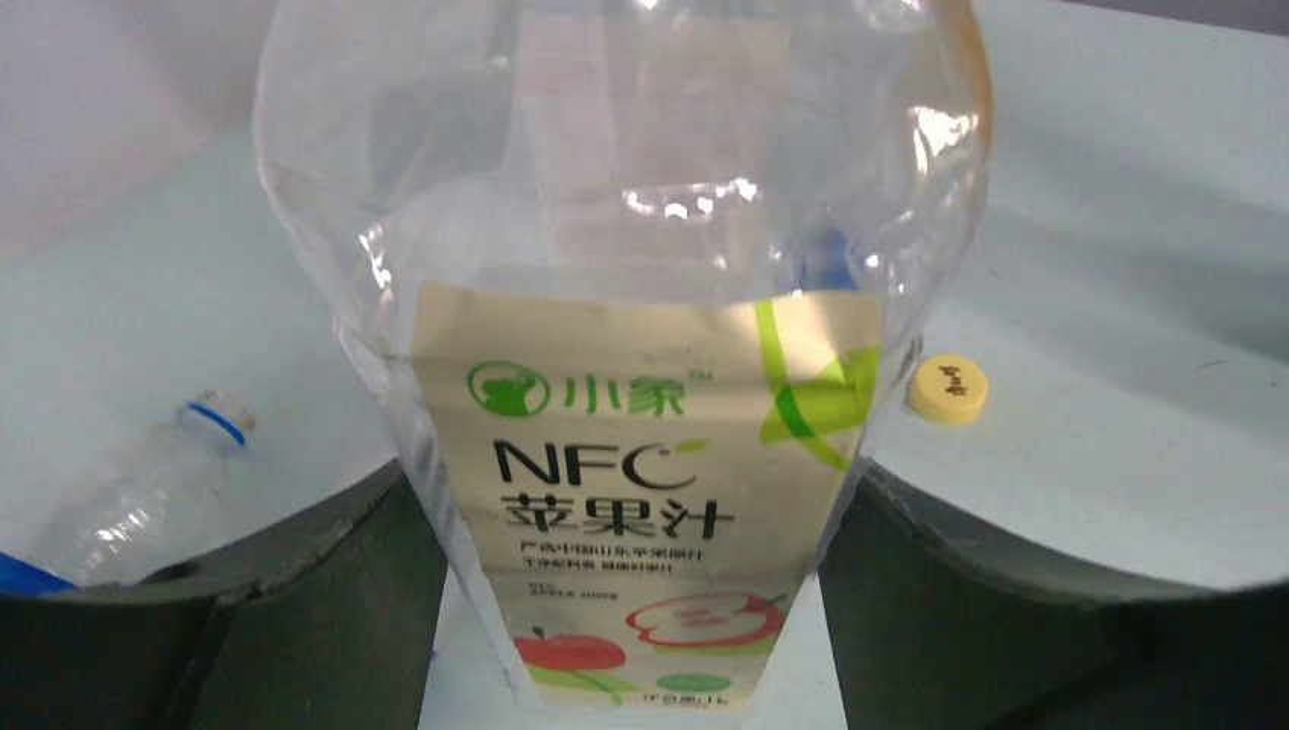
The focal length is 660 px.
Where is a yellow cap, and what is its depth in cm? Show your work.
Pixel: (950, 387)
Endpoints: (915, 373), (981, 406)
Size in pixels = √((981 − 915)² + (406 − 373)²) = 74 px
Actual size ≈ 2.9 cm
Distance = focal length × actual size / size in pixels = 660 × 2.9 / 74 = 25.9 cm
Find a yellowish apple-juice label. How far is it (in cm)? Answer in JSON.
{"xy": [651, 425], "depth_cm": 8.0}
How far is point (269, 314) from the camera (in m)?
0.37
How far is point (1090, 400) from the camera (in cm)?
27.4
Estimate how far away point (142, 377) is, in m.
0.35
